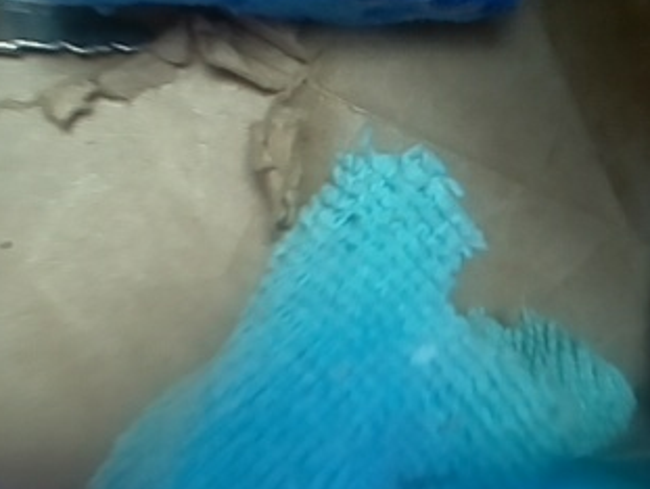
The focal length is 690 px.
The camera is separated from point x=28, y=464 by 9.4cm.
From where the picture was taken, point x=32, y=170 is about 9.7cm away.
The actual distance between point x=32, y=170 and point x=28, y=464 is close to 4.3cm.
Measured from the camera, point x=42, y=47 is 9.6cm away.
